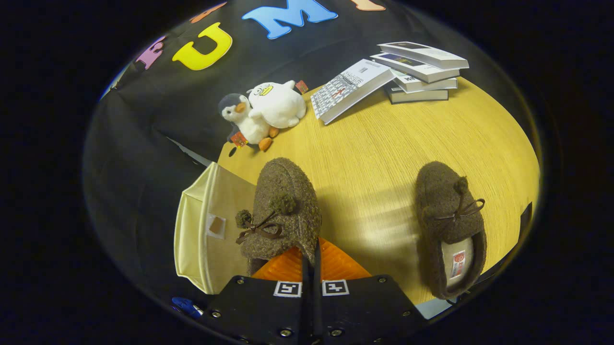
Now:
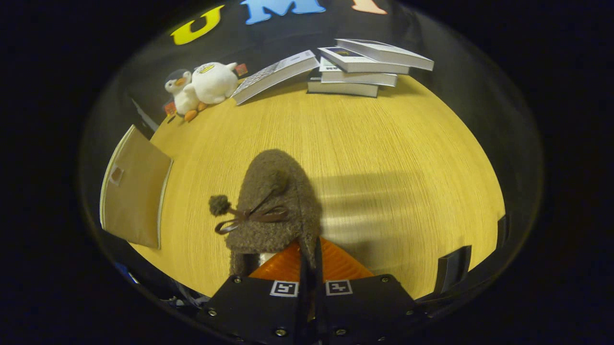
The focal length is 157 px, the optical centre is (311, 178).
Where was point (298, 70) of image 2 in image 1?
[379, 83]
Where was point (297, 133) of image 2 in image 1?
[416, 145]
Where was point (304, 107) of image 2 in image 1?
[402, 118]
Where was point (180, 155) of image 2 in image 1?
hidden
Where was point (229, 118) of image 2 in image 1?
[326, 139]
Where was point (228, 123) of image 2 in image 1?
[329, 144]
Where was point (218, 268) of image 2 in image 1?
hidden
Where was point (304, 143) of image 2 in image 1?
[428, 152]
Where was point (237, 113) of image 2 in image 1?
[333, 133]
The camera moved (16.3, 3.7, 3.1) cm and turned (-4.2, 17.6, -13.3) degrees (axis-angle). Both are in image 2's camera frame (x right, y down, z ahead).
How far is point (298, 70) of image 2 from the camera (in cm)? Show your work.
Same point in image 1: (379, 83)
Lens distortion: too large to triangulate
Estimated depth ≈ 28.3 cm
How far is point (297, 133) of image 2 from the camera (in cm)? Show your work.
Same point in image 1: (416, 145)
Lens distortion: too large to triangulate
Estimated depth ≈ 27.5 cm
